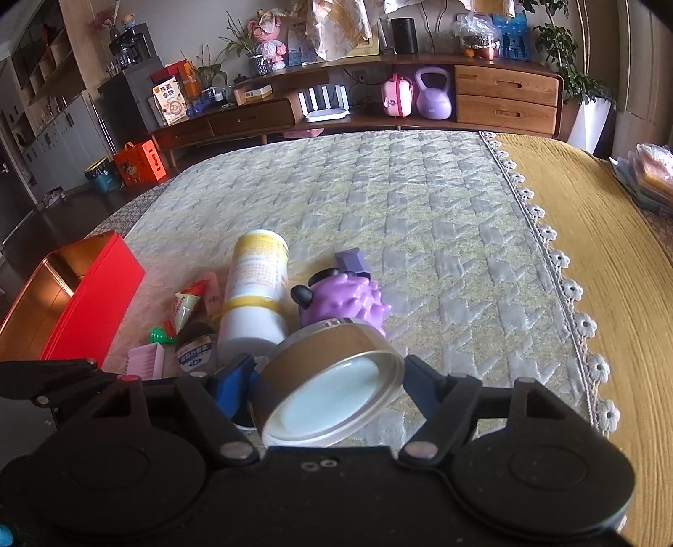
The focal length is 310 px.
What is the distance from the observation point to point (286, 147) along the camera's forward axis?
447 mm

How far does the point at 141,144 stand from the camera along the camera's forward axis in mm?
1746

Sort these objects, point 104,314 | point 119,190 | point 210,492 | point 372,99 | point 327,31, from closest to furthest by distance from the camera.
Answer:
point 210,492 < point 104,314 < point 327,31 < point 372,99 < point 119,190

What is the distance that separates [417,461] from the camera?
0.05 m

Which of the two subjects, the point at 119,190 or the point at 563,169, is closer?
the point at 563,169

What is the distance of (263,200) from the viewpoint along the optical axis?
1.178 feet

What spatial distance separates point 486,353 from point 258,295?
0.15m

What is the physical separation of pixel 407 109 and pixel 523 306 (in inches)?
56.25

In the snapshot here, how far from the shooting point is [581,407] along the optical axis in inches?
5.29

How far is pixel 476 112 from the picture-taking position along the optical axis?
3.783ft

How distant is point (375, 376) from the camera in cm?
12.2

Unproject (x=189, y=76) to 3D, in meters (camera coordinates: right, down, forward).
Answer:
(-0.978, -1.459, 1.648)

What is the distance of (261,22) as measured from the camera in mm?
1270

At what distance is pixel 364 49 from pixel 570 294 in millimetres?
1659

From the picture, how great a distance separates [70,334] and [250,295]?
176mm

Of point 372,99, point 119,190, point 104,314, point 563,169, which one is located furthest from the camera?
point 119,190

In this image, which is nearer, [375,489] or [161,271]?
[375,489]

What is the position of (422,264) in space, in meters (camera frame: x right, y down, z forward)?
(0.073, -0.018, 0.240)

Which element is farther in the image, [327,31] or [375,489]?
[327,31]

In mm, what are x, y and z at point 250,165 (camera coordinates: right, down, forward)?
(-119, -182, 432)

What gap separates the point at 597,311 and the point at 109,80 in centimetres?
267.2

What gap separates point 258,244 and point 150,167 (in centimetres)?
219.5

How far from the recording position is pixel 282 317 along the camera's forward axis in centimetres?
19.4
